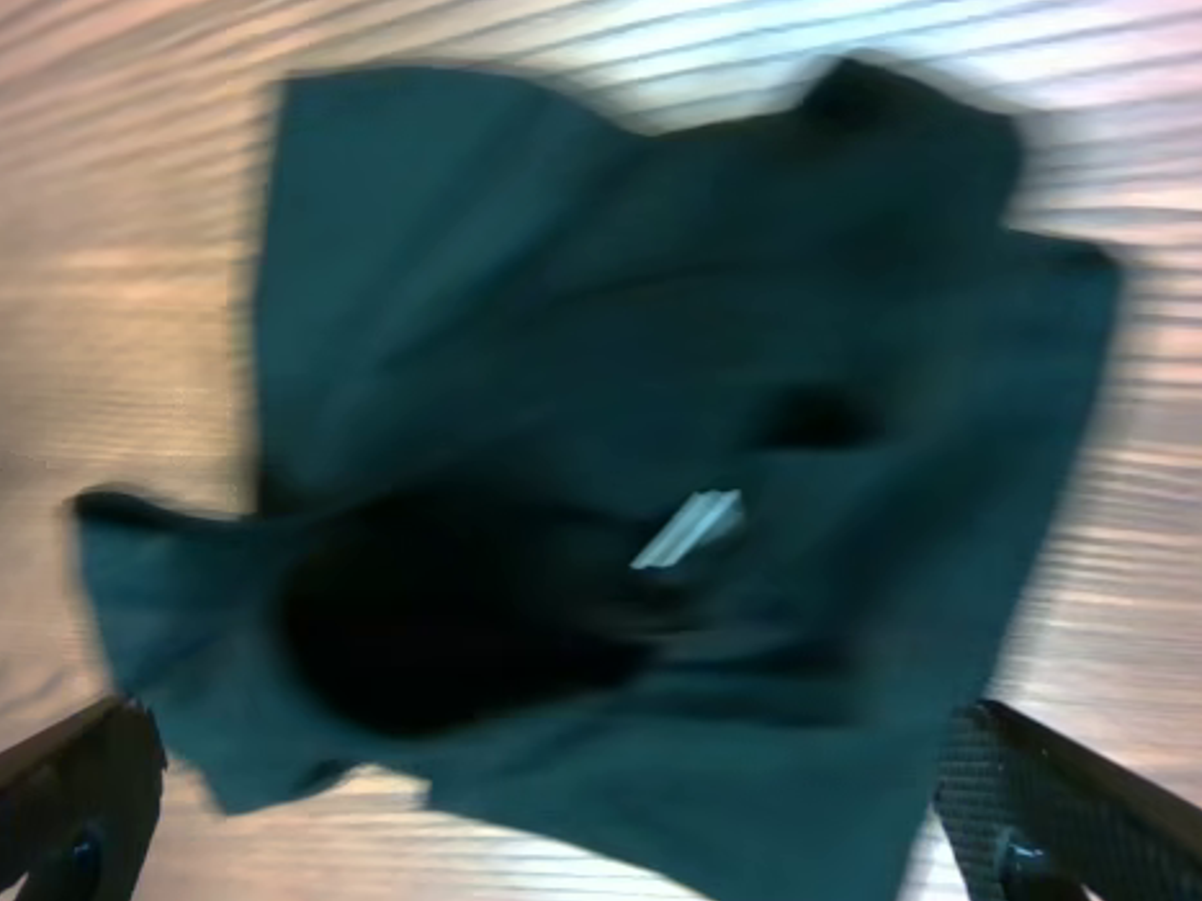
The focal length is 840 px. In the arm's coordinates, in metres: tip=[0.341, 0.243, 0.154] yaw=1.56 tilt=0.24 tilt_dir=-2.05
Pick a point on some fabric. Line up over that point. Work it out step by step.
Fabric: at (598, 320)
Going straight down, the gripper lands at: (663, 402)
Error right in the picture ≈ -0.019 m
Error up in the picture ≈ 0.021 m
Picture right, in the arm's axes = (cos(yaw), sin(yaw)) = (cos(1.56), sin(1.56)) = (0.011, 1.000)
Picture up, in the arm's axes = (-sin(yaw), cos(yaw)) = (-1.000, 0.011)
Move = error right × picture right + error up × picture up = -0.019 × (0.011, 1.000) + 0.021 × (-1.000, 0.011) = (-0.021, -0.019) m
Target = tip + move = (0.341, 0.243) + (-0.021, -0.019) = (0.320, 0.224) m
Distance to move = √((-0.021)² + (-0.019)²) = 0.028 m
Lined up to begin with (within 0.02 m)? 0.028 ≥ 0.02, so no
